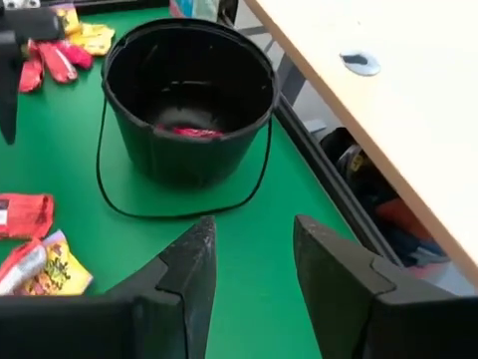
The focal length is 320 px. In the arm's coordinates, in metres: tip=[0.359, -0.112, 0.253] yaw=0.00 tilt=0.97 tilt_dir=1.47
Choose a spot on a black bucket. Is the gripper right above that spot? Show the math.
Black bucket: pixel (189, 79)
Where the gripper would land: (196, 340)
Offset right in the picture ≈ -0.030 m
Offset up in the picture ≈ 0.303 m
Picture right, in the arm's axes = (cos(yaw), sin(yaw)) = (cos(0.00), sin(0.00)) = (1.000, 0.000)
Picture up, in the arm's axes = (-sin(yaw), cos(yaw)) = (0.000, 1.000)
Move = offset right × picture right + offset up × picture up = -0.030 × (1.000, 0.000) + 0.303 × (0.000, 1.000) = (-0.030, 0.303) m
Target = tip + move = (0.359, -0.112) + (-0.030, 0.303) = (0.329, 0.191) m
Length of the move = √((-0.030)² + 0.303²) = 0.304 m
Lined up (within 0.02 m)? 0.304 ≥ 0.02, so no
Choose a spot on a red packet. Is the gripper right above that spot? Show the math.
Red packet: pixel (3, 215)
Where the gripper would land: (196, 340)
Offset right in the picture ≈ -0.204 m
Offset up in the picture ≈ 0.105 m
Picture right, in the arm's axes = (cos(yaw), sin(yaw)) = (cos(0.00), sin(0.00)) = (1.000, 0.000)
Picture up, in the arm's axes = (-sin(yaw), cos(yaw)) = (0.000, 1.000)
Move = offset right × picture right + offset up × picture up = -0.204 × (1.000, 0.000) + 0.105 × (0.000, 1.000) = (-0.204, 0.105) m
Target = tip + move = (0.359, -0.112) + (-0.204, 0.105) = (0.155, -0.007) m
Length of the move = √((-0.204)² + 0.105²) = 0.229 m
Lined up (within 0.02 m)? 0.229 ≥ 0.02, so no
